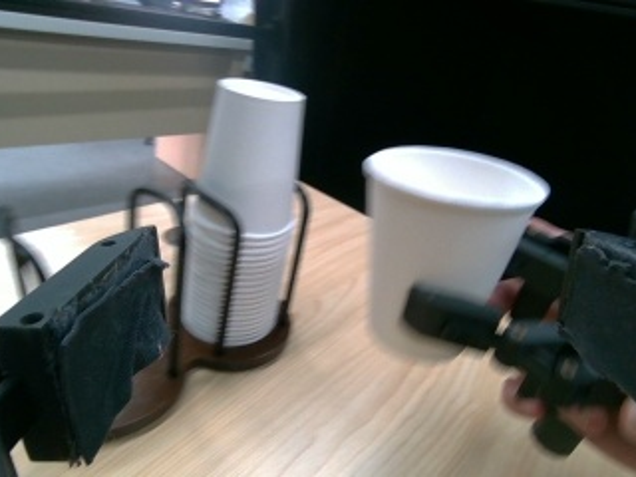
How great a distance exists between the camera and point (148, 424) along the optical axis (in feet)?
0.894

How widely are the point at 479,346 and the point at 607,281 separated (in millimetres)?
117

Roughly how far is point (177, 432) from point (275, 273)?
4.81 inches

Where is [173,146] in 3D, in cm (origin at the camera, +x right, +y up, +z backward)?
(-74.2, 47.6, -221.9)

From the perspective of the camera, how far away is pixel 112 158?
7.144 feet

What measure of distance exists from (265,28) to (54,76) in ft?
2.203

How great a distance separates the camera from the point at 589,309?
86 millimetres

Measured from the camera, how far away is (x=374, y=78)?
1.201 meters

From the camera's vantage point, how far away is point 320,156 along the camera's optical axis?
4.569 feet

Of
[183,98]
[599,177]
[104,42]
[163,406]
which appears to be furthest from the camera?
[183,98]

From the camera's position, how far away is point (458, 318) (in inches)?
7.36

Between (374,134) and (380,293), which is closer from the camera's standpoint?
(380,293)

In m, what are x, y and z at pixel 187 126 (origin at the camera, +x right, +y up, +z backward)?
(-0.522, 0.450, -1.729)

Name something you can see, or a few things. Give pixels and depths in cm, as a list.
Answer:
- cup [452, 239]: 17.7 cm

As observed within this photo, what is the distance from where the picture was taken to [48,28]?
4.031 feet

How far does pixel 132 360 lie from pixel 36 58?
152.0cm

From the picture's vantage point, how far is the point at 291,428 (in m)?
0.294

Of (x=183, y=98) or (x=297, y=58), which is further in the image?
(x=183, y=98)
